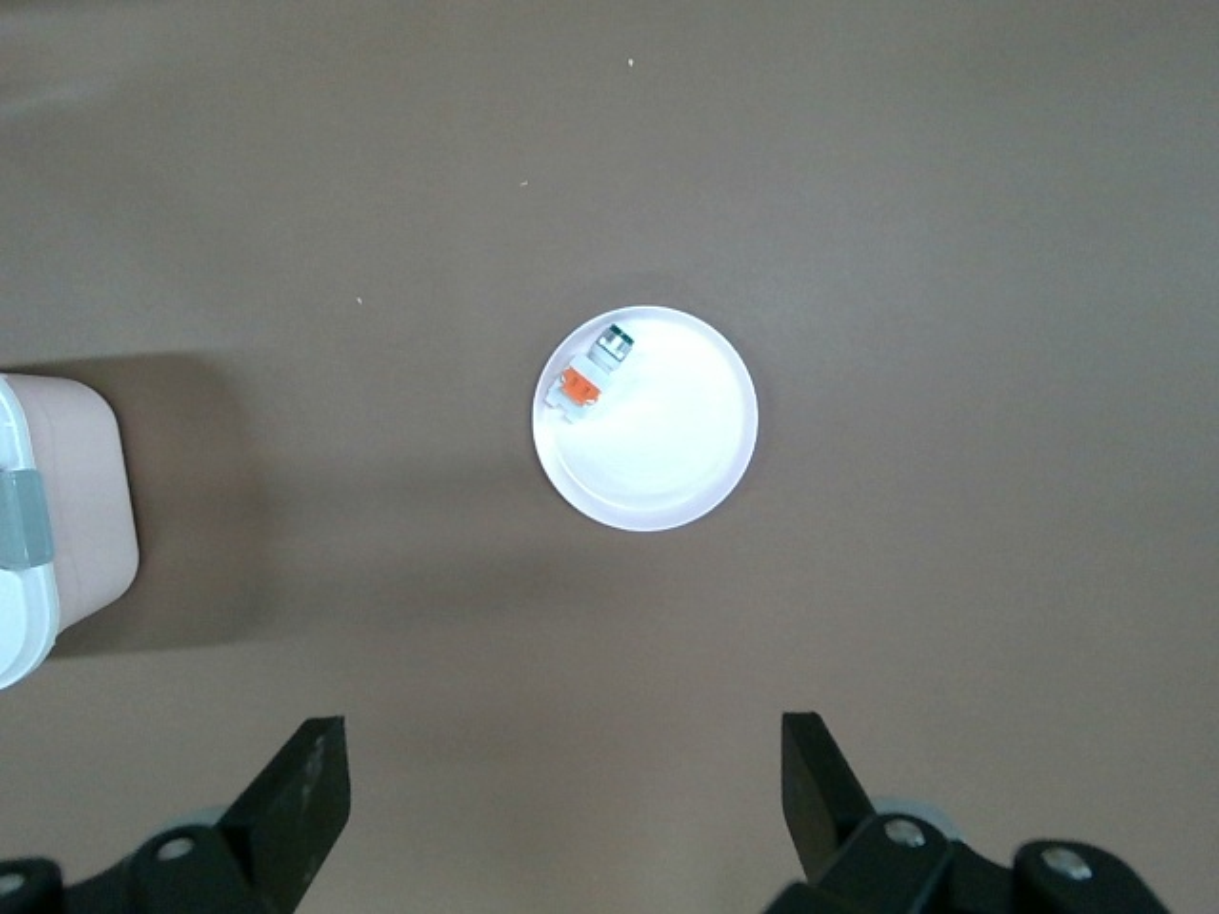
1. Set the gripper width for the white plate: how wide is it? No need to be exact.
18 centimeters.
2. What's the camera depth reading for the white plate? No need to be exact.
62 centimeters.
